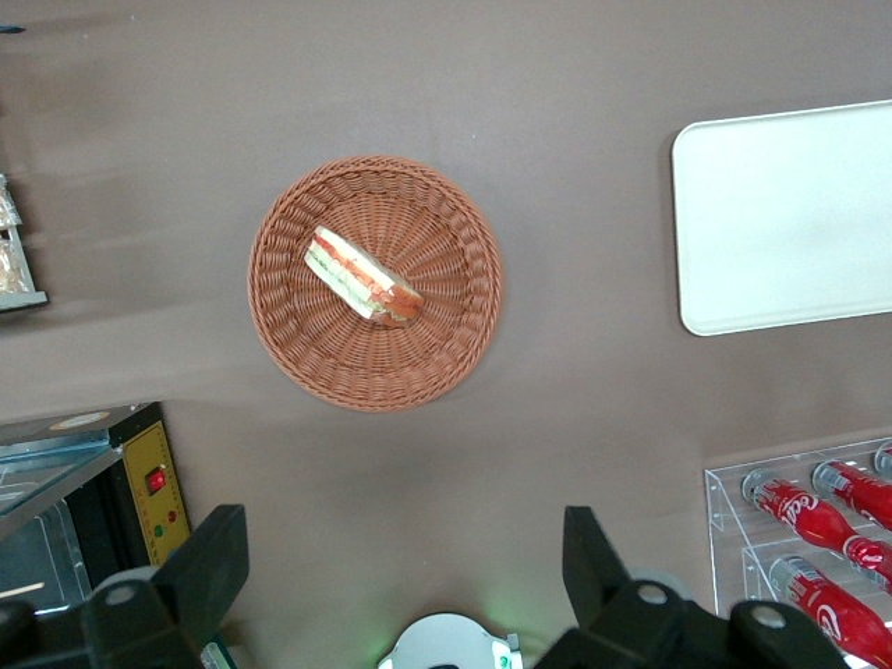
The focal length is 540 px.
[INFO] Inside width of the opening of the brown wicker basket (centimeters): 27.6
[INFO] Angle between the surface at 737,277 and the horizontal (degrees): 0
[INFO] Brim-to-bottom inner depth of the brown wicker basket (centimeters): 4.3
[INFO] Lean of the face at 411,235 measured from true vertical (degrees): 90
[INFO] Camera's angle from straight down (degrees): 9
